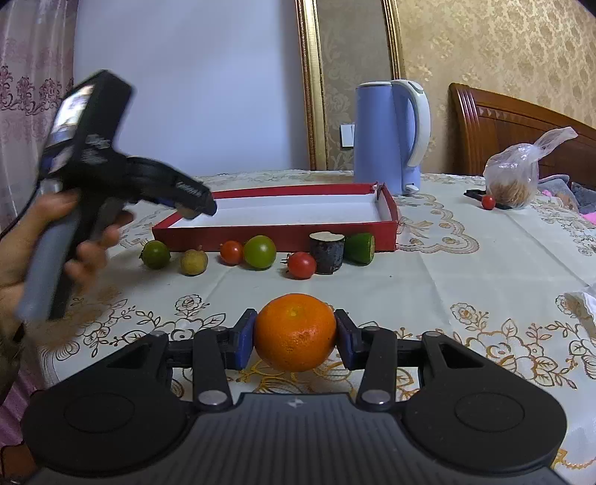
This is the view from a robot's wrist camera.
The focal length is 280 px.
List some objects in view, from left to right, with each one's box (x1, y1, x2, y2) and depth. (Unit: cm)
green round fruit: [140, 240, 171, 270], 30.3 cm
red and white tray: [152, 184, 399, 252], 44.2 cm
green round fruit: [180, 250, 208, 276], 28.5 cm
red cherry tomato: [220, 240, 243, 265], 30.1 cm
green round fruit: [244, 235, 276, 269], 28.3 cm
red cherry tomato: [287, 252, 316, 279], 26.1 cm
dark cylindrical vegetable piece: [310, 232, 345, 274], 26.7 cm
blue electric kettle: [354, 79, 430, 195], 48.2 cm
red cherry tomato: [481, 194, 496, 210], 41.2 cm
clear plastic bag: [484, 127, 577, 209], 37.7 cm

